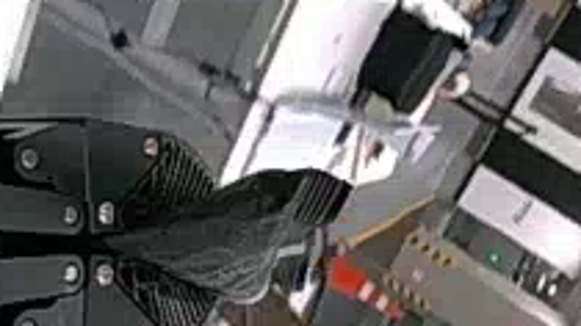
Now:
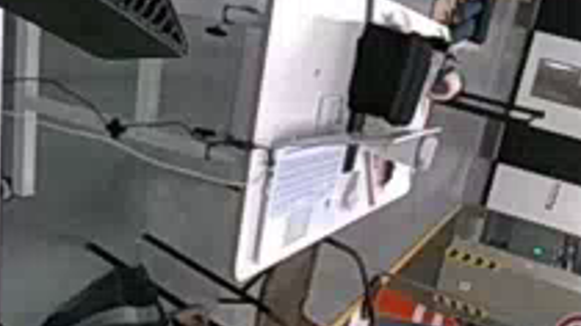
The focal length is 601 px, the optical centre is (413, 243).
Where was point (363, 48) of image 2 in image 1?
[387, 29]
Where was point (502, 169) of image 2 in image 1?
[482, 172]
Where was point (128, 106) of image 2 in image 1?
[138, 21]
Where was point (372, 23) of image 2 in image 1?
[401, 7]
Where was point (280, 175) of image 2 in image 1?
[275, 132]
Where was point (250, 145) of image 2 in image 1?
[253, 94]
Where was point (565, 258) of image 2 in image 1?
[518, 273]
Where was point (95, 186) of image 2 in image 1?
[81, 87]
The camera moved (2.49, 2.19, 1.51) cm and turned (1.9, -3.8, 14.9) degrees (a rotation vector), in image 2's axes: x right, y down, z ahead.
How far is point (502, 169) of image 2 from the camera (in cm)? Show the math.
Match in image 1: (482, 172)
Lens distortion: small
Corrected for the turn = (482, 172) rotated by (-1.9, 3.8, -14.9) degrees = (504, 171)
Shift in x = 504 - 502 = 2 px, too small to triangulate
Estimated depth ~ 1005.5 cm
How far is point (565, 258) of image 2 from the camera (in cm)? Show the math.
Match in image 1: (518, 273)
Lens distortion: small
Corrected for the turn = (518, 273) rotated by (-1.9, 3.8, -14.9) degrees = (566, 260)
Shift in y = 260 - 258 = 2 px, too small to triangulate
Estimated depth ~ 998.3 cm
